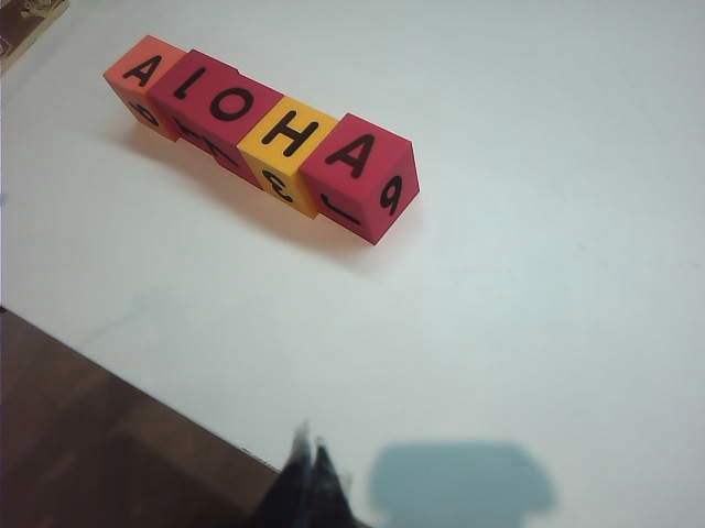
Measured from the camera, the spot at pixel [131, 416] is 111.4 cm away.
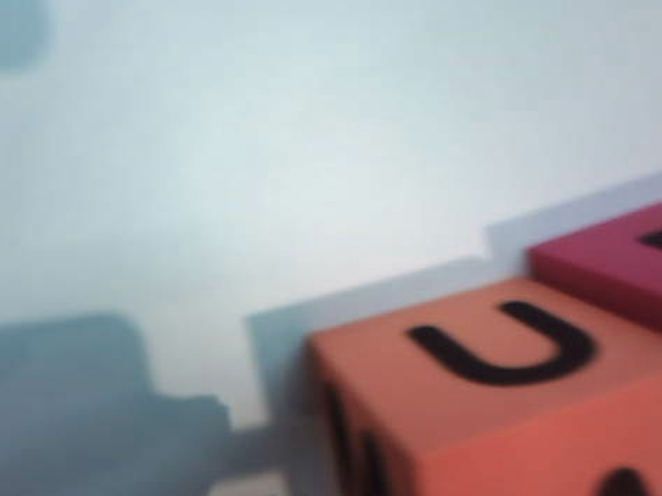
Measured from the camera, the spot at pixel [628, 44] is 14.0 cm away.
